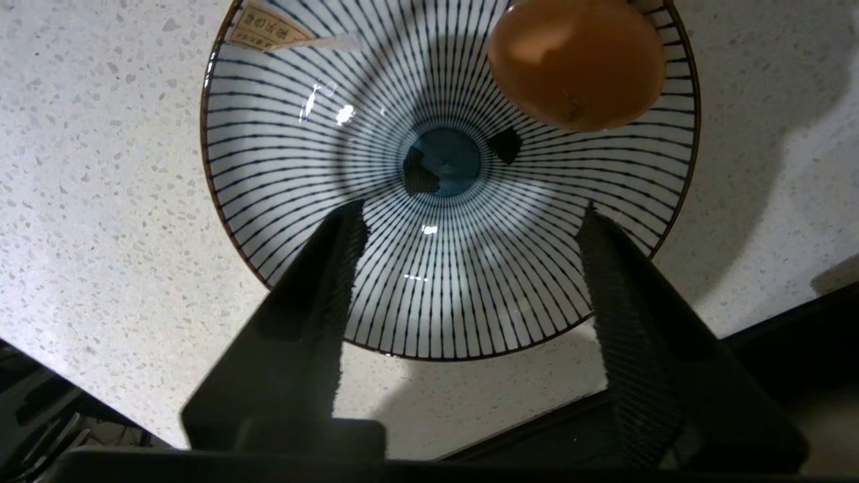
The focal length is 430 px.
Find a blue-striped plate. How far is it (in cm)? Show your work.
Location: (301, 153)
Opposite edges: (208, 180), (690, 180)
Apparent size = 690 - 208 = 482 px
True size ≈ 19.1 cm
Depth = focal length * true size / apparent size = 430 * 19.1 / 482 = 17.0 cm
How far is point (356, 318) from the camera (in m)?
0.20
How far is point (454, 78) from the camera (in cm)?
16.9
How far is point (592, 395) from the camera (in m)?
0.26
